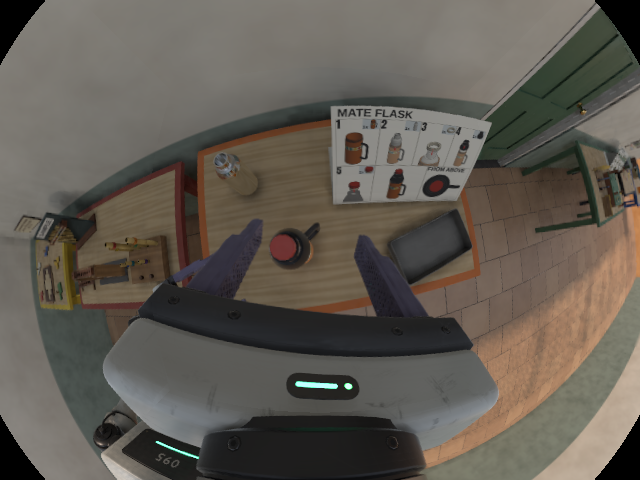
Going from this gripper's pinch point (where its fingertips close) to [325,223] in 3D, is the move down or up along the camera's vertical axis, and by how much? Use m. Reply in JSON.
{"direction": "up", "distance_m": 0.047}

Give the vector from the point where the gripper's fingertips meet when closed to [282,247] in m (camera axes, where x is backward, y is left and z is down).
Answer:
(-0.181, 0.057, 0.015)

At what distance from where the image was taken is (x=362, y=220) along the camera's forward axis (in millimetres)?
641

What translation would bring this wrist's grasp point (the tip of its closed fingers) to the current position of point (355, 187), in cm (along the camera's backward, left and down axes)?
(-38.0, -10.7, -14.3)

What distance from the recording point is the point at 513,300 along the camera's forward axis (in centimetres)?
133.7

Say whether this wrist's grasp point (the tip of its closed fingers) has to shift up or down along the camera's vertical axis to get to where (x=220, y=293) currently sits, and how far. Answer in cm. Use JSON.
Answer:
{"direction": "down", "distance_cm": 2.8}

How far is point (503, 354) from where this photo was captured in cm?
130.0

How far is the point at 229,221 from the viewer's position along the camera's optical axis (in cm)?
65.2

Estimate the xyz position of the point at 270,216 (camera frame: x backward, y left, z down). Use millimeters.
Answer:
(-649, 149, -71)

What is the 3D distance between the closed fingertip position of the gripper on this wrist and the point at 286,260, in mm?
210

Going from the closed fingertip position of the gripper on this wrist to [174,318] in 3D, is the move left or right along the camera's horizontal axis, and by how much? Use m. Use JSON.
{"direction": "left", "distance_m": 0.038}

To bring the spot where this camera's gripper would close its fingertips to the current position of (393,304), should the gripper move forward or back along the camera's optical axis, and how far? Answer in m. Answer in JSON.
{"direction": "back", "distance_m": 0.095}

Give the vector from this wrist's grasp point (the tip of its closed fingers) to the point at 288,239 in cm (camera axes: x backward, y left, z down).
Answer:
(-18.2, 4.7, 0.0)

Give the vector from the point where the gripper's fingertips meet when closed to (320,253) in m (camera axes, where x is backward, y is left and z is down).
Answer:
(-0.429, -0.011, 0.040)

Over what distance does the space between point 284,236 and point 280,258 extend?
0.040 meters

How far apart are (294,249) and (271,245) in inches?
1.67

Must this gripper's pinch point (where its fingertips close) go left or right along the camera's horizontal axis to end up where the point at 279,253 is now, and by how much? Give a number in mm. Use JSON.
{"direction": "left", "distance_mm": 63}

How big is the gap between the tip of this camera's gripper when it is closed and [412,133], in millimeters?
410

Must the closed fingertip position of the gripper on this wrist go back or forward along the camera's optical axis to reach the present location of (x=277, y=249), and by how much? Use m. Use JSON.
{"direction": "forward", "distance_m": 0.181}

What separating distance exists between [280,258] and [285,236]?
0.132 ft
